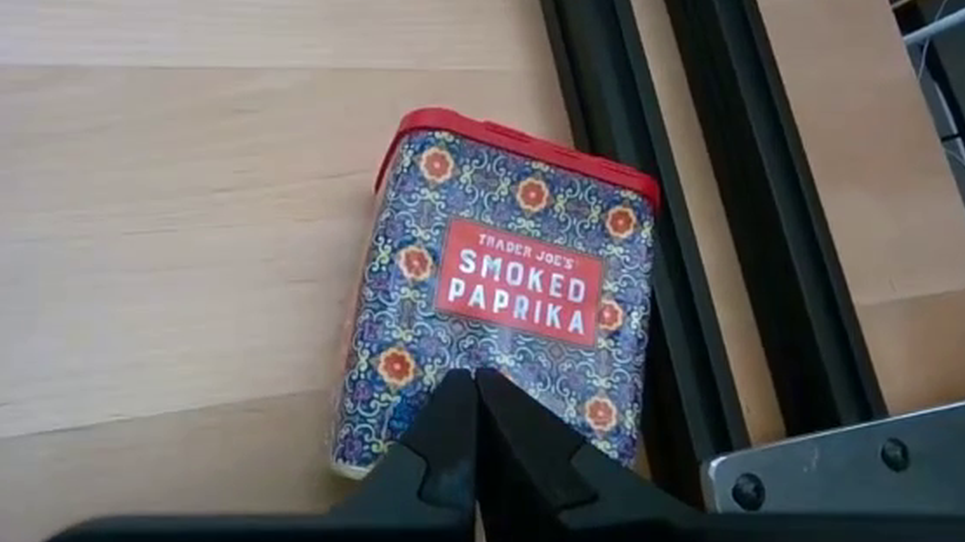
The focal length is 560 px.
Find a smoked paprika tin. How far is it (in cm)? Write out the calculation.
Position in the image: (506, 289)
Edge pixels: (357, 289), (648, 314)
Size in pixels = √((648 - 357)² + (314 - 289)²) = 292 px
Real size ≈ 6.8 cm
Distance = focal length · real size / size in pixels = 560 · 6.8 / 292 = 13.0 cm
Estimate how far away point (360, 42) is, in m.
0.175
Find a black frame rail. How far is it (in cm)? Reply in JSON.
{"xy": [819, 362], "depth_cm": 17.3}
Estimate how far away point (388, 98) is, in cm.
17.4
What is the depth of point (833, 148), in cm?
21.3
